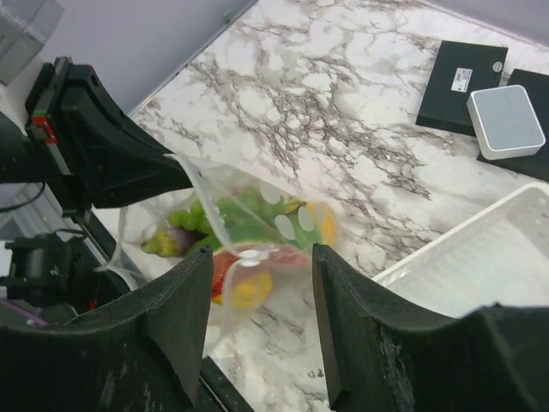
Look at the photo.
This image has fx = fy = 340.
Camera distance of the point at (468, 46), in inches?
21.3 inches

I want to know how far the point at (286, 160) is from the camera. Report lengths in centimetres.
56.4 centimetres

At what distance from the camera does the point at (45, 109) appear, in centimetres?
19.3 centimetres

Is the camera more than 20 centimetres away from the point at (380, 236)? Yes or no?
yes

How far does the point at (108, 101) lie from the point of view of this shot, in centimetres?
24.4 centimetres

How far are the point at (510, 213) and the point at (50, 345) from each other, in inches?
20.3 inches

